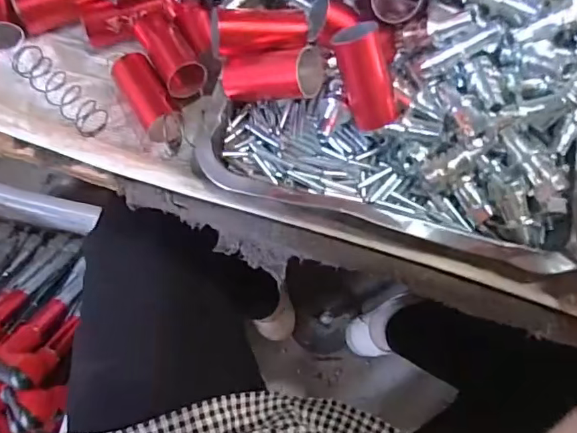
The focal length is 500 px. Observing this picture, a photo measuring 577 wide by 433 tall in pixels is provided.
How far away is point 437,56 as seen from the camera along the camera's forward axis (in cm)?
33.3

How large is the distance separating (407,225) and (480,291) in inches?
2.88

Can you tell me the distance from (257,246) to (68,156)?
0.498ft

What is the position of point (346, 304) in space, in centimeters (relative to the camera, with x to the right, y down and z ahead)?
(10.5, 16.3, 91.9)

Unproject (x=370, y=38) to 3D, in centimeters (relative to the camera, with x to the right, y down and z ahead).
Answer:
(4.8, -10.5, 30.3)

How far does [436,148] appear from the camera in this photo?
336mm

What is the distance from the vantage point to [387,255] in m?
0.34

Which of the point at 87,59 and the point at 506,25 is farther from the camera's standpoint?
the point at 87,59

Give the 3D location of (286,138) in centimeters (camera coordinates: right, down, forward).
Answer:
(-0.2, -5.4, 34.9)

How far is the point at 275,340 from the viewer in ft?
2.86

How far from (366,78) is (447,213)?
10.4 centimetres

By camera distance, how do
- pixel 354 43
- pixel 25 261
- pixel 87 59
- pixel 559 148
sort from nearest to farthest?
pixel 354 43 < pixel 559 148 < pixel 87 59 < pixel 25 261

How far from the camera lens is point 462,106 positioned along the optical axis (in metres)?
0.32

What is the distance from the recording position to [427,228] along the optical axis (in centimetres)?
31.8

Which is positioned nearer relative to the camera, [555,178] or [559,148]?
[555,178]

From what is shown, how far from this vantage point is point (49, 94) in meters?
0.36

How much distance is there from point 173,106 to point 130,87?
0.112ft

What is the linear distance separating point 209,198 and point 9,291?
561 mm

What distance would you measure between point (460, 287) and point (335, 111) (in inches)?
5.71

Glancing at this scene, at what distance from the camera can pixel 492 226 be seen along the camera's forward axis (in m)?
0.34

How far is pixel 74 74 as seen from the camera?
365 mm

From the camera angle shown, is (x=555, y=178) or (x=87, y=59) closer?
(x=555, y=178)

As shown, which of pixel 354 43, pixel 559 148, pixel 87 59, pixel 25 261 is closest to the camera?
pixel 354 43
